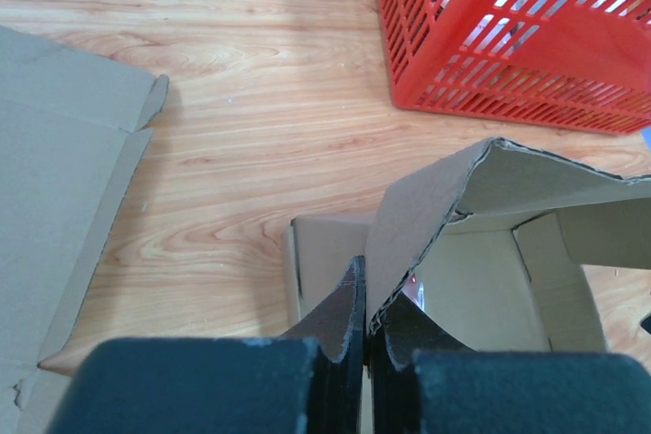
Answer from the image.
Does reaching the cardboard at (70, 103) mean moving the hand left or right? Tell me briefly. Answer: Easy: left.
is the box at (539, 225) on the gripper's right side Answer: yep
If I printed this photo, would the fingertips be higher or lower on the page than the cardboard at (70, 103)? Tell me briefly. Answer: The fingertips are lower in the photo.
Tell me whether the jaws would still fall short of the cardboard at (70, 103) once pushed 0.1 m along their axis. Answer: yep
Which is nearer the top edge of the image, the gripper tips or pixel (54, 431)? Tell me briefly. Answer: The gripper tips are closer to the top edge than pixel (54, 431).
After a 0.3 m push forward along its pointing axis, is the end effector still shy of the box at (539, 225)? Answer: nope
